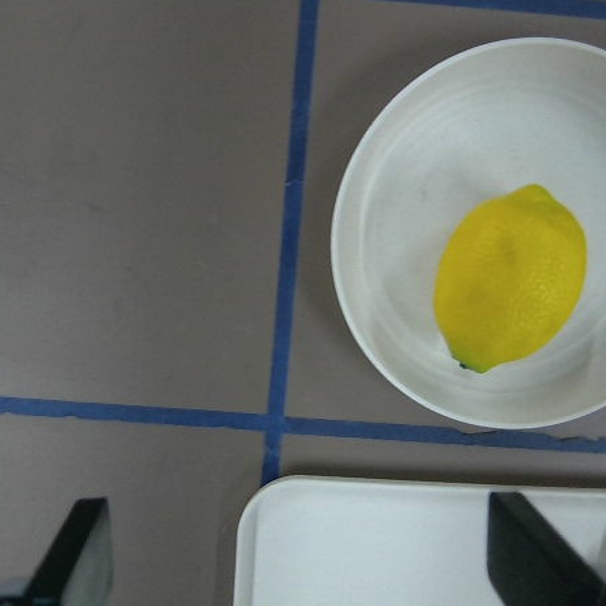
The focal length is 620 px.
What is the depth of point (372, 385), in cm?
35.6
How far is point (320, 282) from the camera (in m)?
0.347
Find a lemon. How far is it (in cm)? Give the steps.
Location: (511, 264)
Endpoints: (482, 204), (537, 349)
Apparent size = √((537 − 482)² + (349 − 204)²) = 155 px
True size ≈ 7.4 cm
Depth = focal length × true size / apparent size = 620 × 7.4 / 155 = 29.6 cm
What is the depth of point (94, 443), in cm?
35.9
